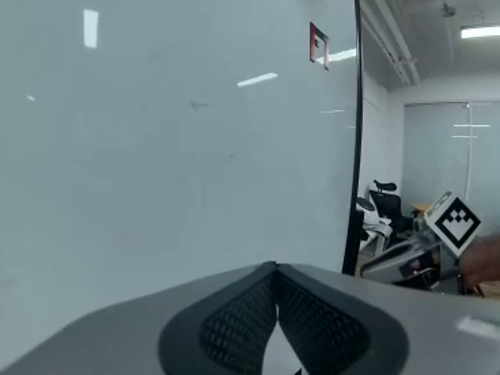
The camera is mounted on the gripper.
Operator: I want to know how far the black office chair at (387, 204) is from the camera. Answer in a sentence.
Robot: Looking through the camera, the black office chair at (387, 204) is about 246.8 centimetres away.
